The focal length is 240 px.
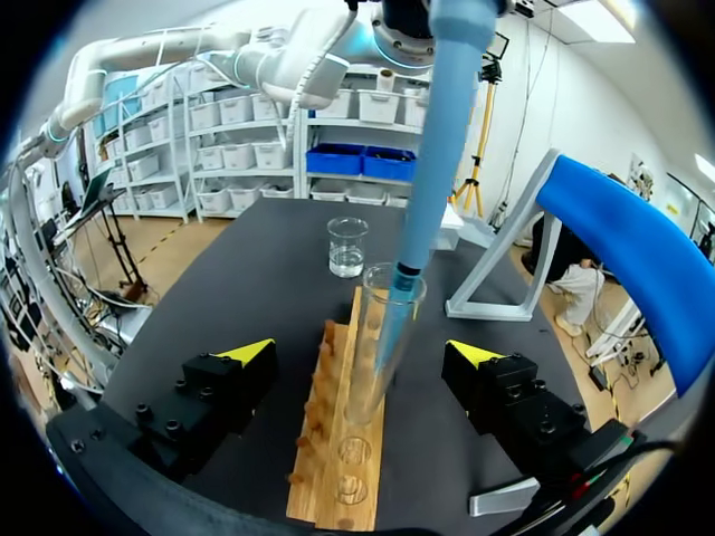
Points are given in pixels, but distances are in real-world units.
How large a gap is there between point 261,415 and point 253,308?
164 millimetres

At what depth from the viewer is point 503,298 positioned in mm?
372

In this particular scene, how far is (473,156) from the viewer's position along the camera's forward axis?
5.281 ft

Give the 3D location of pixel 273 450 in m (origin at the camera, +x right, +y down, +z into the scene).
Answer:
(-0.088, 0.187, 0.163)

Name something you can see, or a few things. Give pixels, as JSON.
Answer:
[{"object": "glass tube", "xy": [380, 357]}]

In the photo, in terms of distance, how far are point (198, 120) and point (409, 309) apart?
93.77 inches

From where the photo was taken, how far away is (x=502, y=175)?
2049 mm

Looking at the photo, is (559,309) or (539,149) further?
(539,149)

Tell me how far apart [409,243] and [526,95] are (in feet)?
8.92

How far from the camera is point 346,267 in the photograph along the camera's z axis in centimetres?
38.1

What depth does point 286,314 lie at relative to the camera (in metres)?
0.32

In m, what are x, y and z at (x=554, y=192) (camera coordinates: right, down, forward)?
(0.206, -0.073, 0.182)

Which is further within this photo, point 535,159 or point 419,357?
point 535,159

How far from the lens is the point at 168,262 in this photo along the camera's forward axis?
1496mm

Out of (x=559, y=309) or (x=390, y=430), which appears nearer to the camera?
(x=390, y=430)

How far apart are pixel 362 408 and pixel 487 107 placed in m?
2.03

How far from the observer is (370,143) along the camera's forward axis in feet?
6.78

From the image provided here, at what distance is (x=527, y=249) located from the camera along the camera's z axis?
2158 mm
